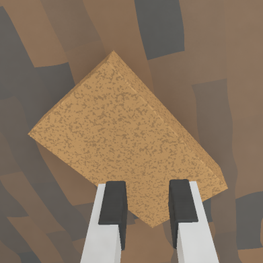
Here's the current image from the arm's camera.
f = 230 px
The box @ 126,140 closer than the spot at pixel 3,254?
yes
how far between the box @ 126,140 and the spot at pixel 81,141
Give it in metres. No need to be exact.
I get 0.03 m.
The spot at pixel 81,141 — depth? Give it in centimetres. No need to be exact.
I'd estimate 16 cm.
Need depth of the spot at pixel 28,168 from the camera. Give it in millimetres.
About 214 mm from the camera.
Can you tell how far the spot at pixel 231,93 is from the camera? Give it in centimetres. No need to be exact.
Depth: 16 cm.
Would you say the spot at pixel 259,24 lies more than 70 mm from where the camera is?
yes
